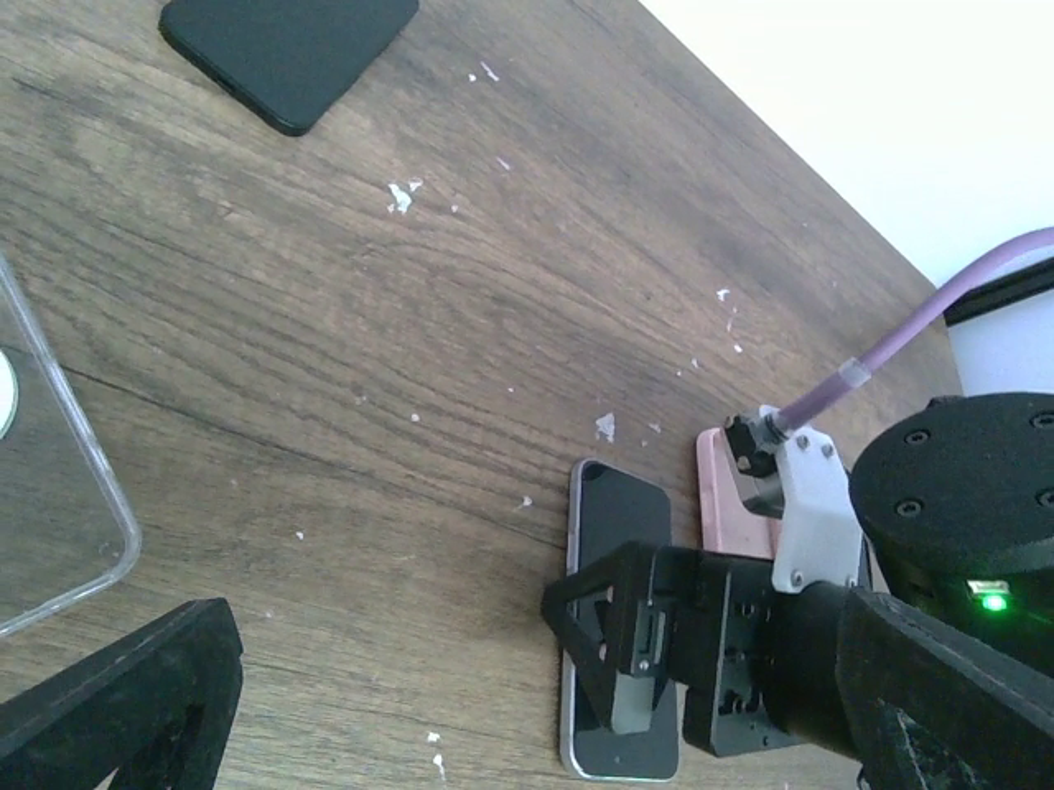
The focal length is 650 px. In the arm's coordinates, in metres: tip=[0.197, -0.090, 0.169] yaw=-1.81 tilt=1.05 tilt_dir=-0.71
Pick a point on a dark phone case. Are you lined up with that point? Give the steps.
Dark phone case: at (287, 58)
Spot straight below the gripper: (234, 676)
Offset right in the picture ≈ -0.029 m (measured parallel to the ground, though from here the point appears right of the landing spot)
Offset up in the picture ≈ 0.264 m
Picture right, in the arm's axes = (cos(yaw), sin(yaw)) = (cos(-1.81), sin(-1.81)) = (-0.237, -0.972)
Picture up, in the arm's axes = (-sin(yaw), cos(yaw)) = (0.972, -0.237)
Move = offset right × picture right + offset up × picture up = -0.029 × (-0.237, -0.972) + 0.264 × (0.972, -0.237) = (0.263, -0.034) m
New position = tip + move = (0.197, -0.090) + (0.263, -0.034) = (0.460, -0.124) m
Distance to move = √(0.263² + (-0.034)²) = 0.265 m
Lined up (within 0.02 m)? 0.265 ≥ 0.02, so no
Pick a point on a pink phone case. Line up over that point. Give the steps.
Pink phone case: at (733, 530)
Spot straight below the gripper: (234, 676)
Offset right in the picture ≈ 0.282 m
Offset up in the picture ≈ 0.090 m
Picture right, in the arm's axes = (cos(yaw), sin(yaw)) = (cos(-1.81), sin(-1.81)) = (-0.237, -0.972)
Picture up, in the arm's axes = (-sin(yaw), cos(yaw)) = (0.972, -0.237)
Move = offset right × picture right + offset up × picture up = 0.282 × (-0.237, -0.972) + 0.090 × (0.972, -0.237) = (0.021, -0.295) m
New position = tip + move = (0.197, -0.090) + (0.021, -0.295) = (0.218, -0.385) m
Distance to move = √(0.021² + (-0.295)²) = 0.296 m
Already lined up (within 0.02 m)? 0.296 ≥ 0.02, so no
